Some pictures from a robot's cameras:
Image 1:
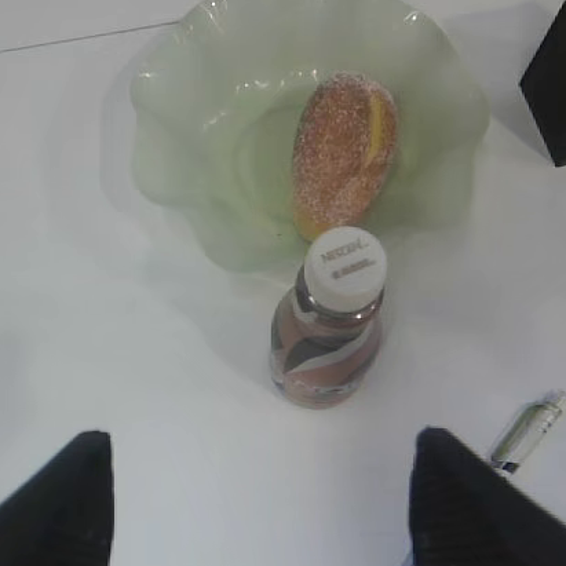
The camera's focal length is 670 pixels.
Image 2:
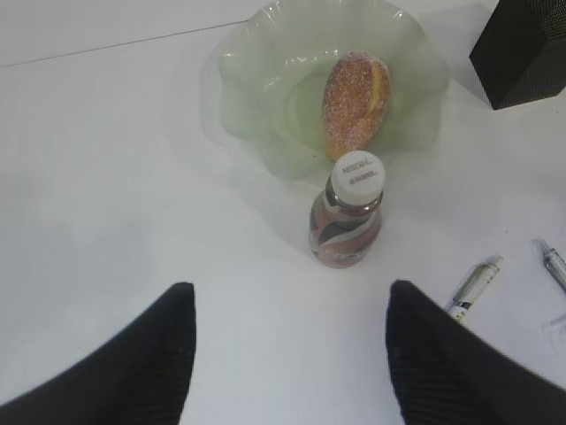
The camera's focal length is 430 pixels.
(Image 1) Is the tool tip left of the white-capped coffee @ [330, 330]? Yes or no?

yes

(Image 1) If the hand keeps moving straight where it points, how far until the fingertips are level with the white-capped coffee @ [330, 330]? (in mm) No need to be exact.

164

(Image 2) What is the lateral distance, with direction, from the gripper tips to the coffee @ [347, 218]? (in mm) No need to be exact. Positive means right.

+39

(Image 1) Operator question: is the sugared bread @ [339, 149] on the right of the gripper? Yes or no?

yes

